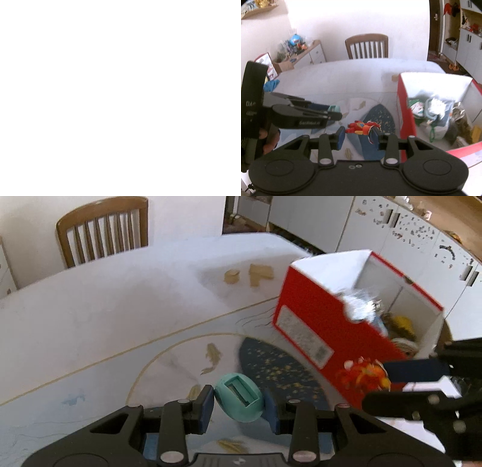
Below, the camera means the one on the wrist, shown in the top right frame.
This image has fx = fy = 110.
What's the depth to the open red box at (405, 114) in inches? Leave out the unit.
8.7
Could you check which is nearer to the camera, pixel (337, 61) or pixel (306, 18)?
pixel (337, 61)
Which object, pixel (284, 42) or pixel (311, 31), has more distance to the camera?
pixel (311, 31)
What's the length of the vector from pixel (311, 31) to the open red box at (405, 114) in inches? Leave out the unit.
54.5
